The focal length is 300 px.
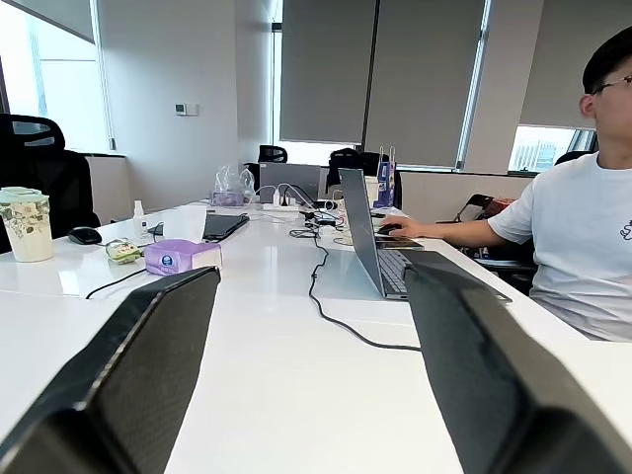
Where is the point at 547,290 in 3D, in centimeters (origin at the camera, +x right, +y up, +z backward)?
(70.5, -11.1, -90.7)

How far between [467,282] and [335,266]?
682mm

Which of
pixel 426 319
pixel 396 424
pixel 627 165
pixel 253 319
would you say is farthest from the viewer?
pixel 627 165

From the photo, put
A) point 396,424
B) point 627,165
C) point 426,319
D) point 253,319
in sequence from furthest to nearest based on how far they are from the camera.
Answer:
point 627,165 > point 253,319 > point 396,424 > point 426,319

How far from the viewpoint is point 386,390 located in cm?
35.7

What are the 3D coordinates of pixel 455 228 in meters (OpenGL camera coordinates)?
(0.533, 0.096, -1.131)

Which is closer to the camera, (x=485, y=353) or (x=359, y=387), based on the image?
(x=485, y=353)

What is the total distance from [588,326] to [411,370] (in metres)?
0.737

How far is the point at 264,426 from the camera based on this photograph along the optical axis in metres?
0.300

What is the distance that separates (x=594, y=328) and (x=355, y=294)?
0.697m

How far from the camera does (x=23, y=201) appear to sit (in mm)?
628

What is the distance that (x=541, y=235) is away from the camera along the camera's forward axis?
94.5cm

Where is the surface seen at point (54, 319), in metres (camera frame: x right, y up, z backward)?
(-0.398, -0.100, -0.458)

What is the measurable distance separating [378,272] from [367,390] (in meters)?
0.260

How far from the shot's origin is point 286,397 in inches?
13.30

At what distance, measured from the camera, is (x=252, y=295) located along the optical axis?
1.880 feet

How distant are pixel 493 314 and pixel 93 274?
754mm

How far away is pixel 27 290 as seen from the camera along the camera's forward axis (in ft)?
1.770

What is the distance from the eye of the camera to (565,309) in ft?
2.812

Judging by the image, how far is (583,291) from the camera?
814 mm

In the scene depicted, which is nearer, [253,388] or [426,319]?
[426,319]

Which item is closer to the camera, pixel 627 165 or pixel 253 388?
pixel 253 388

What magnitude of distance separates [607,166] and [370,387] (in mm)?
902
